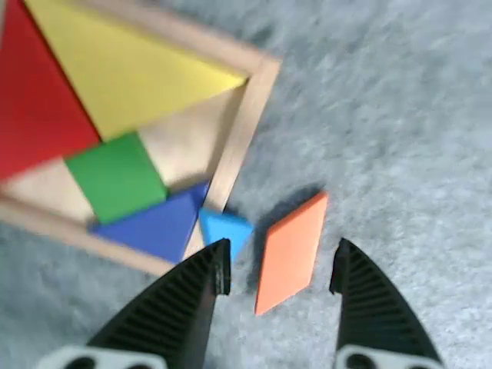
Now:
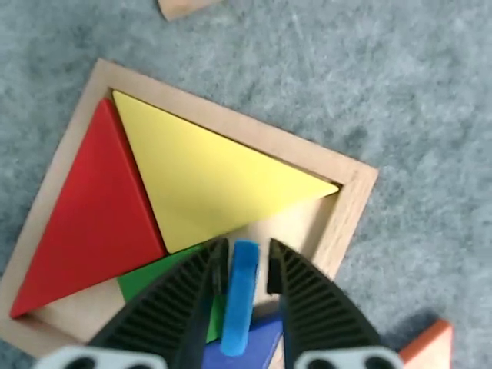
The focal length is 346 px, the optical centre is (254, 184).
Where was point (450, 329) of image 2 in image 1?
[325, 199]
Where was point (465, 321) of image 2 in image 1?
[340, 193]
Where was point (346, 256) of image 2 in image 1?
[252, 142]
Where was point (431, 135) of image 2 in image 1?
[331, 37]
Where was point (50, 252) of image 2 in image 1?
[0, 138]
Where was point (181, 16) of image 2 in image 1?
out of view
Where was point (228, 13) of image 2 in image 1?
out of view
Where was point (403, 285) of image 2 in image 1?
[296, 166]
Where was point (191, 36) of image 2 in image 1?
out of view
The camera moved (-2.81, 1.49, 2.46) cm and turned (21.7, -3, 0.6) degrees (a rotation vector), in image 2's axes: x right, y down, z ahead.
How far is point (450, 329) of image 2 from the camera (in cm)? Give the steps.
Match in image 1: (325, 199)
Lens distortion: small
Corrected for the turn = (325, 199) rotated by (-21.7, 3, -0.6) degrees = (353, 340)
Shift in x = 353 − 450 = -97 px
Pixels from centre = 353 − 254 = 99 px
Depth = (focal length × move right − pixels from centre × move ahead) / shift = (346 × (-2.81) − 99 × 2.46) / (-97) = (-972.26 − 243.54) / (-97) = -1215.8 / (-97) = 12.5 cm
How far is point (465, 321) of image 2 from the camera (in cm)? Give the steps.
Match in image 1: (340, 193)
Lens distortion: small
Corrected for the turn = (340, 193) rotated by (-21.7, 3, -0.6) degrees = (369, 332)
Shift in x = 369 − 465 = -96 px
Pixels from centre = 369 − 254 = 115 px
Depth = (focal length × move right − pixels from centre × move ahead) / shift = (346 × (-2.81) − 115 × 2.46) / (-96) = (-972.26 − 282.9) / (-96) = -1255.16 / (-96) = 13.1 cm
